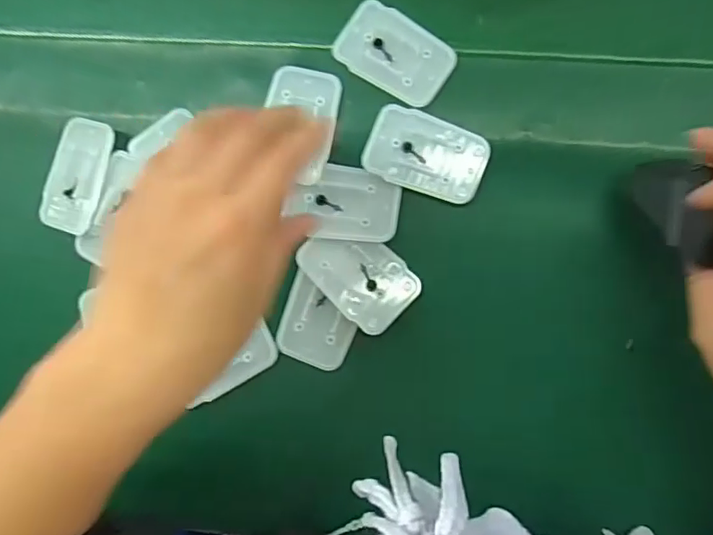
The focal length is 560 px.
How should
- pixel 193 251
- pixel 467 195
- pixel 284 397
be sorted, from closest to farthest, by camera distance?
1. pixel 193 251
2. pixel 467 195
3. pixel 284 397

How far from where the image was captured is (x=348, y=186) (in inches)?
13.14

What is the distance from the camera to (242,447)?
42.3cm

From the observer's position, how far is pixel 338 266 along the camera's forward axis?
0.333 m

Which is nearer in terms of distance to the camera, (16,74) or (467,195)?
(467,195)

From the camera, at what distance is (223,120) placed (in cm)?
25.3

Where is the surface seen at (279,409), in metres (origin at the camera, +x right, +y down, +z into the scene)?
(-0.057, 0.107, 0.438)

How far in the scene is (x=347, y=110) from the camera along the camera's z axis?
0.332m

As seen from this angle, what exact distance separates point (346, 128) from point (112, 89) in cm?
15.3

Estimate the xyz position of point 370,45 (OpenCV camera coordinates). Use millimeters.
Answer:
(9, -134, 330)

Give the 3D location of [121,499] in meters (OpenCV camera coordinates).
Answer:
(-0.146, 0.145, 0.374)

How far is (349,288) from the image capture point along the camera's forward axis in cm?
33.2

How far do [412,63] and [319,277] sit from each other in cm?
14.0

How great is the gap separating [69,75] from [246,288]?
0.739 ft

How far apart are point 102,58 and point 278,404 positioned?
0.882 ft

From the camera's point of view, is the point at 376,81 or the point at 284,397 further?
the point at 284,397

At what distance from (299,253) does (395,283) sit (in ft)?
0.196

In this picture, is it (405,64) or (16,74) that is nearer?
(405,64)

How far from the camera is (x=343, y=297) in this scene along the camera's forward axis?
333 millimetres

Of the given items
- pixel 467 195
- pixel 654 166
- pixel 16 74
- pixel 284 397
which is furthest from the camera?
pixel 284 397

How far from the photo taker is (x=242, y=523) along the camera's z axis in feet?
1.356

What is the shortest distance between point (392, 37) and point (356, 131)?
61 mm

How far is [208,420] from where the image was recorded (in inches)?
16.29
